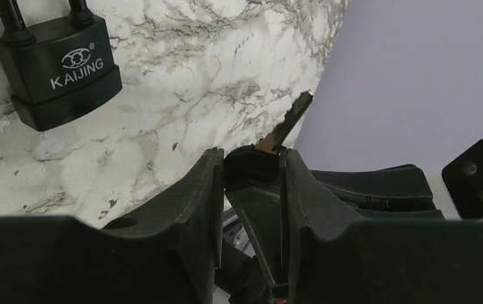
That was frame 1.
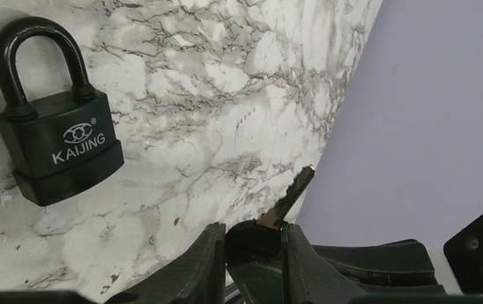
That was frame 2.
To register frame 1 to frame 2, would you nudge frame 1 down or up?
Down.

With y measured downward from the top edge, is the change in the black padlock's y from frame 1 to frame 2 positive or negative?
Positive.

